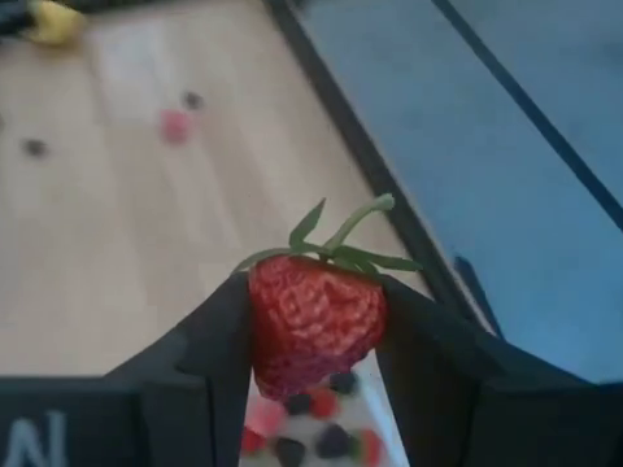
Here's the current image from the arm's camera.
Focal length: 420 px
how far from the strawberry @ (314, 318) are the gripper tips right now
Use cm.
approximately 2.2 cm
